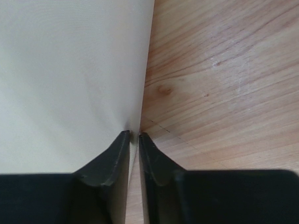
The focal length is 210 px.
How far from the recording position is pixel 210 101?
13.3 cm

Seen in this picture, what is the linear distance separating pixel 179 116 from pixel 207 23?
57 mm

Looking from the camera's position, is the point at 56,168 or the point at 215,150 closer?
the point at 215,150

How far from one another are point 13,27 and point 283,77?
0.16 meters

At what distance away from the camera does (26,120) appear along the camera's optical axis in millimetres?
158

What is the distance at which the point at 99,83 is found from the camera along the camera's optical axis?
0.441ft

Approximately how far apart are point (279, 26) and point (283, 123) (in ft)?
0.19

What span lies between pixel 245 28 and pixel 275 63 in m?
0.03

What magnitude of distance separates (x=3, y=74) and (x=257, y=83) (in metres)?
0.16

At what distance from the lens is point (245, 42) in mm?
114

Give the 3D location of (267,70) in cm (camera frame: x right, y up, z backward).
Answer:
(6.4, 2.3, -12.0)

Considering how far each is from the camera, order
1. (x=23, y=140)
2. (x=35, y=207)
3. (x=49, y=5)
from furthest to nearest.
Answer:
1. (x=23, y=140)
2. (x=49, y=5)
3. (x=35, y=207)

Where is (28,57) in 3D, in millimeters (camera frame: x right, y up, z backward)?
(-78, 35, -131)

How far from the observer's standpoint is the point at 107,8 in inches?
4.43

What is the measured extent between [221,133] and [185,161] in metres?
0.03

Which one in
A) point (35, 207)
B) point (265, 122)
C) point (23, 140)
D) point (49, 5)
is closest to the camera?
point (35, 207)

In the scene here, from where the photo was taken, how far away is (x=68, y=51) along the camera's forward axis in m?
0.13

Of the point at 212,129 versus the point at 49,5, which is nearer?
the point at 49,5

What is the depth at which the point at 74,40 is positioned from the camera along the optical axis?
12.3 centimetres

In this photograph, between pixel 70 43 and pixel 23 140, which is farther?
pixel 23 140

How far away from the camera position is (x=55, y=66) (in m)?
0.13

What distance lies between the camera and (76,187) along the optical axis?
38 millimetres

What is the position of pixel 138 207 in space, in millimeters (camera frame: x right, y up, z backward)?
(-10, -86, -191)
